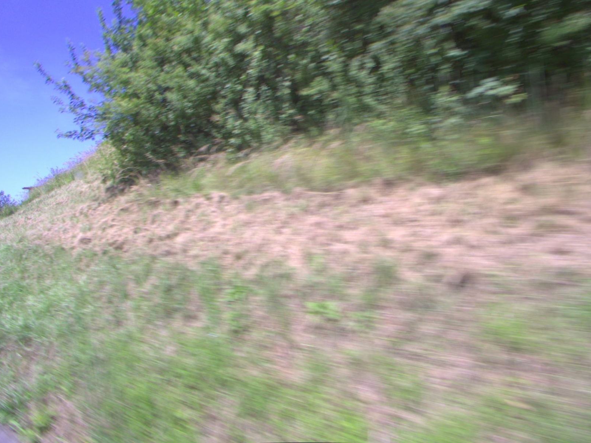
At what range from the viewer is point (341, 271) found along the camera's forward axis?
2882 mm

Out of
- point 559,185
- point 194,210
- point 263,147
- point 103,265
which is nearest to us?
point 559,185

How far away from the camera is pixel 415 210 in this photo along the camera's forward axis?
10.7 feet

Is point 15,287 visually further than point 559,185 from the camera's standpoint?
Yes

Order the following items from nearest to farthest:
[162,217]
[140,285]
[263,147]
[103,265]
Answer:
[140,285] < [103,265] < [162,217] < [263,147]

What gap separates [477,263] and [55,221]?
8503 millimetres

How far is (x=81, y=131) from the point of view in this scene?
23.1 ft

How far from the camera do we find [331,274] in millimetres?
2953

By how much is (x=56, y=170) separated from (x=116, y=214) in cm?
1415

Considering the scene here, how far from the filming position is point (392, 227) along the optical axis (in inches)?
126

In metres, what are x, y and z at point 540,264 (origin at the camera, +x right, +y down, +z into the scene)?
(1.59, 0.27, 2.30)

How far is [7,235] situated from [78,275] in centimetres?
609

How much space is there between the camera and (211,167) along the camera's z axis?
5.53 metres

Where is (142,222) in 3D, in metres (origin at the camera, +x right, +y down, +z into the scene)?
(-2.35, 0.02, 5.64)

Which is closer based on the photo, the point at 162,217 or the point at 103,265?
the point at 103,265

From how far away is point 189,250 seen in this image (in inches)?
168

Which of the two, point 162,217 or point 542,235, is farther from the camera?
point 162,217

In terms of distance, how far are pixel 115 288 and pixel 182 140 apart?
354cm

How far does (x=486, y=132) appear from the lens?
3.53 meters

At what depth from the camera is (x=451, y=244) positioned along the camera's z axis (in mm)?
2744

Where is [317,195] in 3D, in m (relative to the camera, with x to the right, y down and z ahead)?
(0.25, -0.28, 4.05)

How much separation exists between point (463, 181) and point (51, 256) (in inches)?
227

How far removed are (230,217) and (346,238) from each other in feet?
6.01
